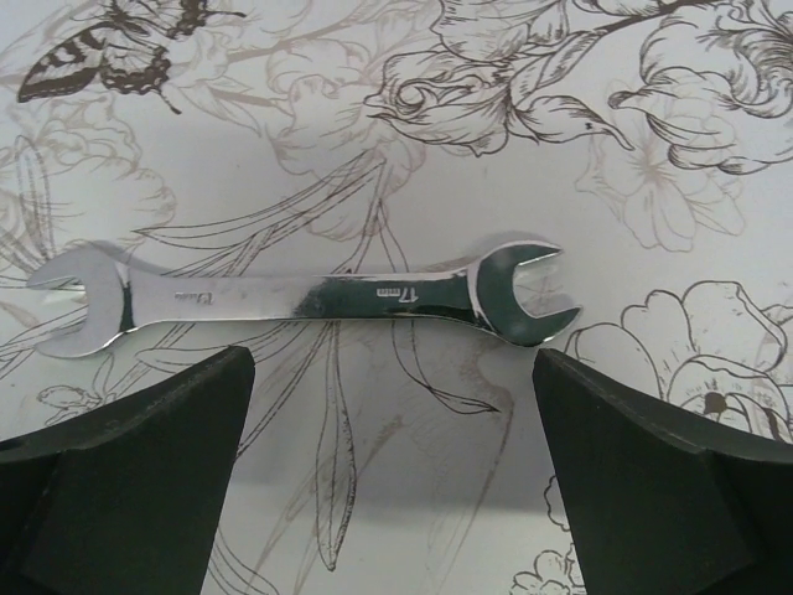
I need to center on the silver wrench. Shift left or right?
Left
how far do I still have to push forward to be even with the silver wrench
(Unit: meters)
Roughly 0.025 metres
